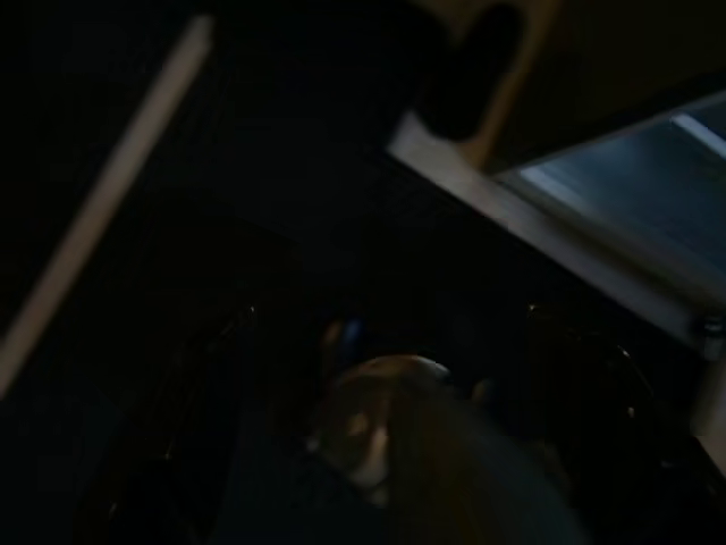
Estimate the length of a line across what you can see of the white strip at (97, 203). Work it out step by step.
Physical size ≈ 3.5 cm
Edge pixels: (87, 197), (114, 213)
Size in the image = √((114 - 87)² + (213 - 197)²) = 31 px
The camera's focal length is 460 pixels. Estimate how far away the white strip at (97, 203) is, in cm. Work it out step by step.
Distance = focal length · physical size / size in the image = 460 · 3.5 / 31 = 51.9 cm
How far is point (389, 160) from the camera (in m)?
0.598
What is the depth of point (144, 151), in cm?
54.2
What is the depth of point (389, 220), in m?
0.595
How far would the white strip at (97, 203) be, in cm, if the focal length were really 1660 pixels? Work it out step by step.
Distance = focal length · physical size / size in the image = 1660 · 3.5 / 31 = 187.4 cm
